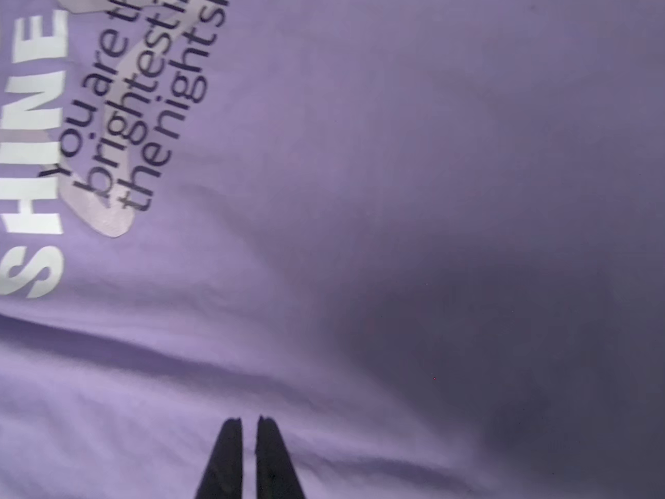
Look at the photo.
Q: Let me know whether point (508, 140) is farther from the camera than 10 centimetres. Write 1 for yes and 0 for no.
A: 1
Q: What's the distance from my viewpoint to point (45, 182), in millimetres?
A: 149
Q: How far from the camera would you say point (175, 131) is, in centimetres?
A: 16.1
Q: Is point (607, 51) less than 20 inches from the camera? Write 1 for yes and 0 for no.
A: 1
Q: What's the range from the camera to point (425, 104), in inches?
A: 7.1
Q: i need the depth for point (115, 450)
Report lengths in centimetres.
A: 14.7
